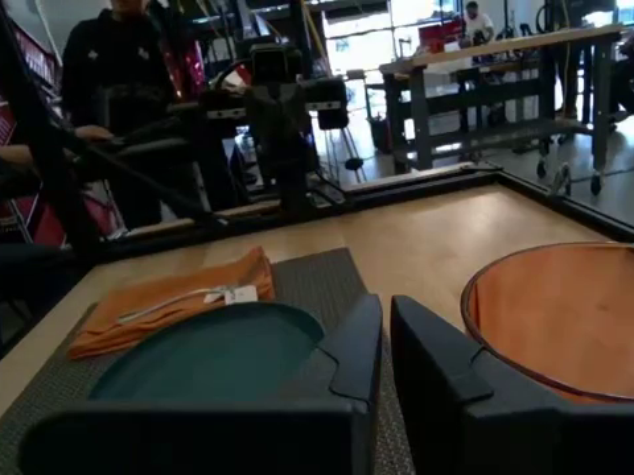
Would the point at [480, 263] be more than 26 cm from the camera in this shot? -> Yes.
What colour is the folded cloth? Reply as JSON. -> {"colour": "orange"}
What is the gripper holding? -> Nothing, it looks empty.
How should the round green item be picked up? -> Grip it gently by its rim and keep it level as you lift.
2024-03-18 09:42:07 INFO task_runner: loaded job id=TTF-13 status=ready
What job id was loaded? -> The job id loaded was TTF-13.
